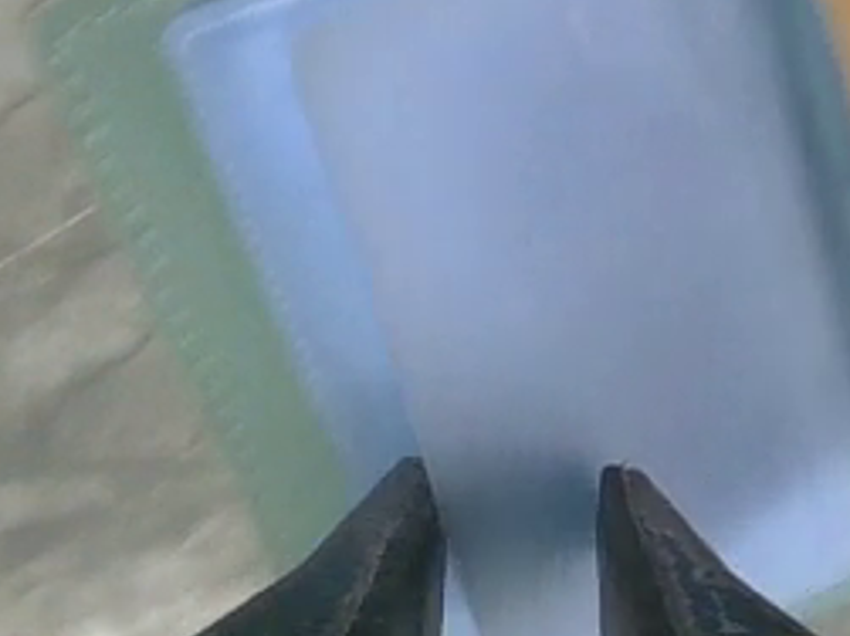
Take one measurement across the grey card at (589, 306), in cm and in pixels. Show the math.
Physical size ≈ 5.2 cm
Endpoints: (397, 369), (829, 229)
Size in the image = √((829 − 397)² + (369 − 229)²) = 454 px
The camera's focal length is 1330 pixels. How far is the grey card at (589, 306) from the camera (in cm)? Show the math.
Distance = focal length × physical size ÷ size in the image = 1330 × 5.2 ÷ 454 = 15.2 cm
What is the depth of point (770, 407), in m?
0.16
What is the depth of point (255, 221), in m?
0.15
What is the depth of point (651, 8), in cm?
14.3
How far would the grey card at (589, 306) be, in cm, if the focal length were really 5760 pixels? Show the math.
Distance = focal length × physical size ÷ size in the image = 5760 × 5.2 ÷ 454 = 66.0 cm
